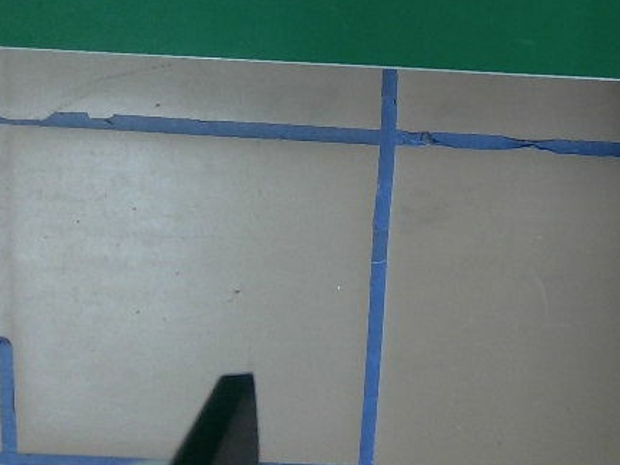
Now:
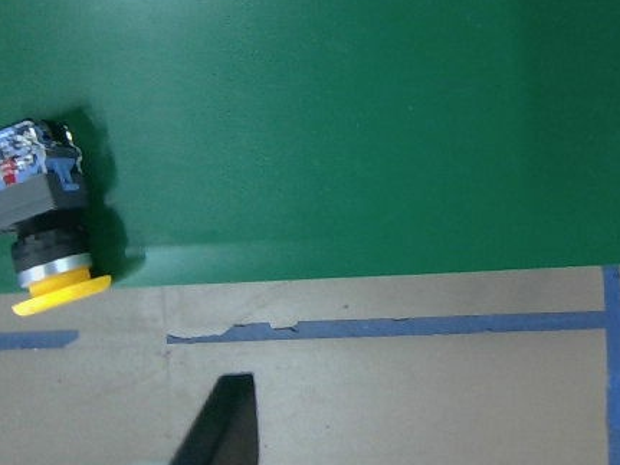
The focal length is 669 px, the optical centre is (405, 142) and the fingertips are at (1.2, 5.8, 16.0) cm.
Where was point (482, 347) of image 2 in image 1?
[274, 151]
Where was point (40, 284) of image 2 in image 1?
out of view
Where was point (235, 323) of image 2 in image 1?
[56, 110]
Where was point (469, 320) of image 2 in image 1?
[265, 127]
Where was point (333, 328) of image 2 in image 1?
[144, 123]
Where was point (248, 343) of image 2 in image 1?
[67, 129]
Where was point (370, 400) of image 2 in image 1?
[173, 188]
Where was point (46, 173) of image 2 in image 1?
out of view
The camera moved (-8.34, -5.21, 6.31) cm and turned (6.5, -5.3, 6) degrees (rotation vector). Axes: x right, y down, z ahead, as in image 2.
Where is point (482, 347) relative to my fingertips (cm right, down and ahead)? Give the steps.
Same point in image 1: (274, 151)
Lens distortion: small
Without the rotation = (274, 151) rotated by (-6.5, 5.3, -6) degrees = (342, 237)
Parallax in x = 342 - 482 = -140 px
Pixels from centre = 342 - 405 = -63 px
Depth = (focal length * move right - pixels from centre * move ahead) / parallax = (669 * (-8.34) - (-63) * 6.31) / (-140) = (-5579.46 - (-397.53)) / (-140) = -5181.93 / (-140) = 37.0 cm
Right of the camera = (x - centre x) * depth / focal length = (482 - 405) * 37.0 / 669 = 4.3 cm
Down from the camera = (y - centre y) * depth / focal length = (347 - 142) * 37.0 / 669 = 11.3 cm
Offset = (right, down, depth) - fingertips = (4.3, 11.3, 37.0) - (1.2, 5.8, 16.0) = (3.1, 5.5, 21.0) cm
Between the fingers? no
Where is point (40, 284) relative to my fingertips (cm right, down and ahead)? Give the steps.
Same point in image 1: out of view, so can't triangulate
Depth by eye ≈ 29.2 cm
Right of the camera = (x - centre x) * depth / focal length = (40 - 405) * 29.2 / 669 = -15.9 cm
Down from the camera = (y - centre y) * depth / focal length = (284 - 142) * 29.2 / 669 = 6.2 cm
Offset = (right, down, depth) - fingertips = (-15.9, 6.2, 29.2) - (1.2, 5.8, 16.0) = (-17.1, 0.4, 13.2) cm
Between the fingers? no
